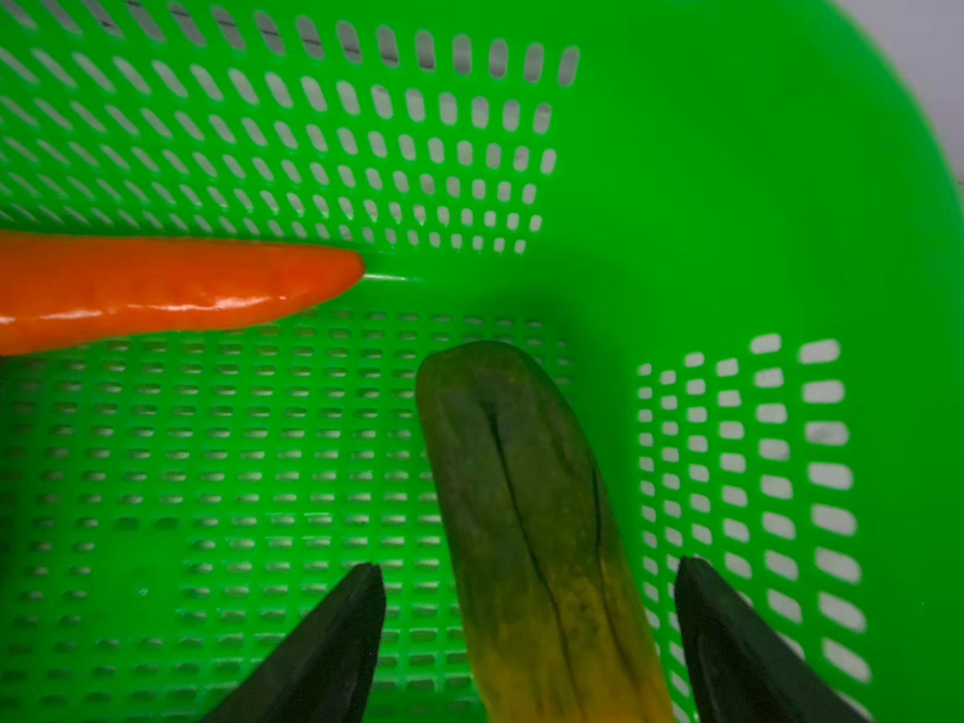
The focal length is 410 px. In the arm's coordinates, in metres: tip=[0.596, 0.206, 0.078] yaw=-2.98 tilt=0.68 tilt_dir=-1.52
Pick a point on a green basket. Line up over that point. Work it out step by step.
Green basket: pixel (647, 189)
Spot straight below the gripper: (508, 533)
Error right in the image ≈ 0.031 m
Error up in the image ≈ 0.089 m
Image right, in the arm's axes = (cos(yaw), sin(yaw)) = (cos(-2.98), sin(-2.98)) = (-0.987, -0.161)
Image up, in the arm's axes = (-sin(yaw), cos(yaw)) = (0.161, -0.987)
Move = error right × image right + error up × image up = 0.031 × (-0.987, -0.161) + 0.089 × (0.161, -0.987) = (-0.016, -0.093) m
Goal = tip + move = (0.596, 0.206) + (-0.016, -0.093) = (0.580, 0.113) m
Distance to move = √((-0.016)² + (-0.093)²) = 0.094 m
Lined up before moving (within 0.02 m)? 0.094 ≥ 0.02, so no
